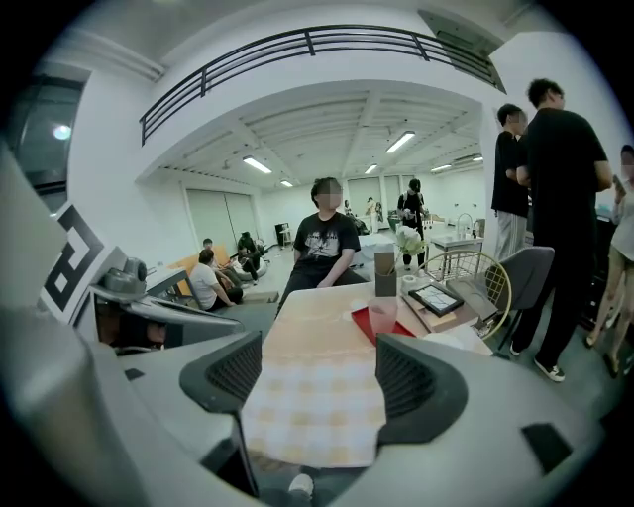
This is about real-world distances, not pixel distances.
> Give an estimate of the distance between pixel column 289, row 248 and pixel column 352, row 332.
5061 mm
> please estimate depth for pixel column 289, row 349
385 mm
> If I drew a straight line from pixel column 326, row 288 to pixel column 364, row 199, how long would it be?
5305 mm
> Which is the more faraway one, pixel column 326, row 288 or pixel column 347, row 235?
Pixel column 347, row 235
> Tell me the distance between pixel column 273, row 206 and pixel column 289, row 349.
5439 mm
